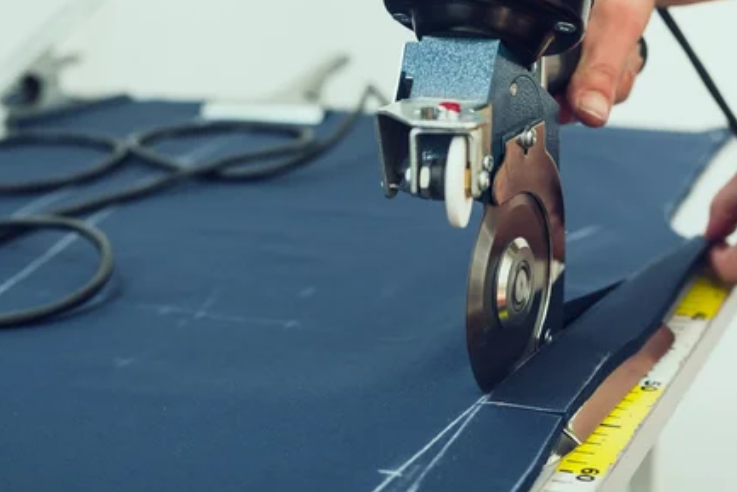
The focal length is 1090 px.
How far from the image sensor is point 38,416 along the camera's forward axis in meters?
0.58

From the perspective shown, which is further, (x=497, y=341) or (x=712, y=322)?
(x=712, y=322)

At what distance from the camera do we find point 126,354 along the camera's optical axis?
2.17 feet

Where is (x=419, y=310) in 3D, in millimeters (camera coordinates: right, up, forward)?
(34, -43, 722)

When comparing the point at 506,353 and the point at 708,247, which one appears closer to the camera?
the point at 506,353

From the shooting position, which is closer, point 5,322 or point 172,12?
point 5,322

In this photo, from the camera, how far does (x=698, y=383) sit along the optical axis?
4.72 ft

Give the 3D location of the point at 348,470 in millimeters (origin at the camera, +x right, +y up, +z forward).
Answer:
(-9, -105, 508)

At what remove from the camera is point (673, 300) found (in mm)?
698

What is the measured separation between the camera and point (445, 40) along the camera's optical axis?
0.54m

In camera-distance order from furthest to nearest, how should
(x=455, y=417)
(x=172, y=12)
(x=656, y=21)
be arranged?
1. (x=172, y=12)
2. (x=656, y=21)
3. (x=455, y=417)

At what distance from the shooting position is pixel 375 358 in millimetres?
643

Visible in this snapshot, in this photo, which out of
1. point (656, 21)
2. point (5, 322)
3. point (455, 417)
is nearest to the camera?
point (455, 417)

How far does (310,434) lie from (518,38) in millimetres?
225

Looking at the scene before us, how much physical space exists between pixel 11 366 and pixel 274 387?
167 millimetres

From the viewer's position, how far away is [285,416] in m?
0.57

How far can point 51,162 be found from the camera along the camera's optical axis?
3.70 ft

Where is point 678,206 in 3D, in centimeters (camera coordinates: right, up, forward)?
(26, 3, 92)

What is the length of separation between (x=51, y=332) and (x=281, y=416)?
21 cm

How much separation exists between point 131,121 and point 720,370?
82 cm

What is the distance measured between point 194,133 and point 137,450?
0.71m

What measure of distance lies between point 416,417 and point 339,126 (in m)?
0.67

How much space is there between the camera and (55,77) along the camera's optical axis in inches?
53.5
